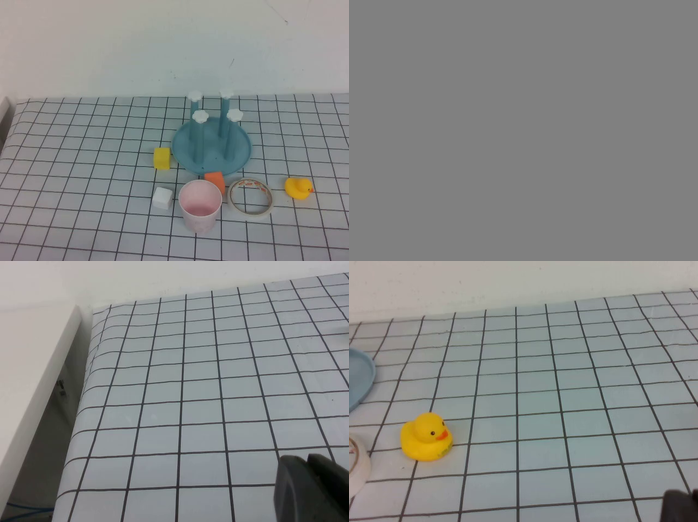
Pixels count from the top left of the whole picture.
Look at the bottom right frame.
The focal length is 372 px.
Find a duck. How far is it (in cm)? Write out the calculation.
Location: (427, 437)
Opposite edges: (403, 451), (446, 427)
Span in pixels = sqrt((446 - 403)^2 + (451 - 427)^2) = 49 px
Physical span ≈ 4.2 cm
Distance from the camera = focal length * physical span / span in pixels = 372 * 4.2 / 49 = 31.9 cm
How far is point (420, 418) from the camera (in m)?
0.321
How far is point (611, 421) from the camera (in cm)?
36.7
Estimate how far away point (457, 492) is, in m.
0.307
